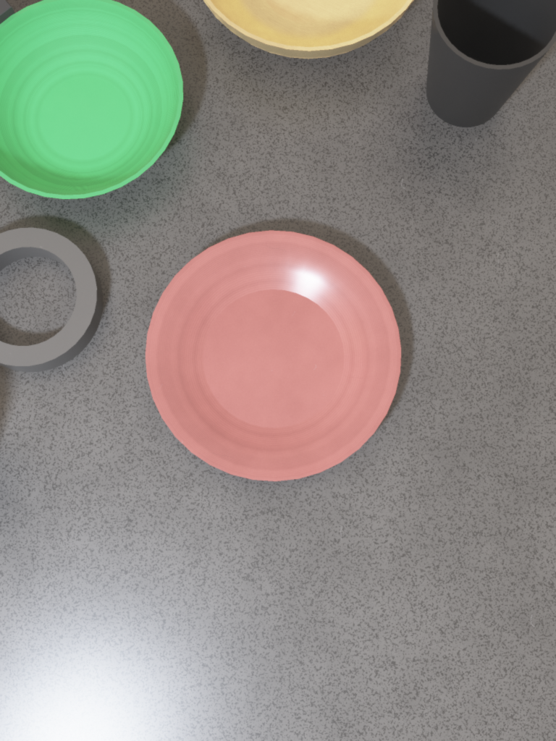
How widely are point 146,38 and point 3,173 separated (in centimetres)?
15.3

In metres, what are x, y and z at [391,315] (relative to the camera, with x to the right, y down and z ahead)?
(0.084, -0.041, 0.663)

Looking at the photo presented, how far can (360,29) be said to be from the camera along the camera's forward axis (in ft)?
2.343

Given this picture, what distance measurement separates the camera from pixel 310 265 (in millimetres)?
679

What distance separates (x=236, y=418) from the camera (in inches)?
26.31

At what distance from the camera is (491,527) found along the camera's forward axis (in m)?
0.657

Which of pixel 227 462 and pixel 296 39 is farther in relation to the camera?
pixel 296 39

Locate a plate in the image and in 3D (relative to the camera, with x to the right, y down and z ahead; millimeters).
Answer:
[273, 355], at (-4, -11, 677)

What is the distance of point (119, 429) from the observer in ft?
2.204

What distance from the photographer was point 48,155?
0.707 meters

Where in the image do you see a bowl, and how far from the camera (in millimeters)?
(84,97), 716 millimeters

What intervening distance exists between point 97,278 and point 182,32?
0.719 feet

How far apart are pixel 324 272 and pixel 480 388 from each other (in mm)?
146

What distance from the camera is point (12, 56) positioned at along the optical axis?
27.62 inches

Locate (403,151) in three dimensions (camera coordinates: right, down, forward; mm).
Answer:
(99, -173, 711)

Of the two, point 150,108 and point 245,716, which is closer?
point 245,716

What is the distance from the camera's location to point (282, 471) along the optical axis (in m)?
0.644

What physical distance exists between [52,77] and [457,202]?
337 millimetres
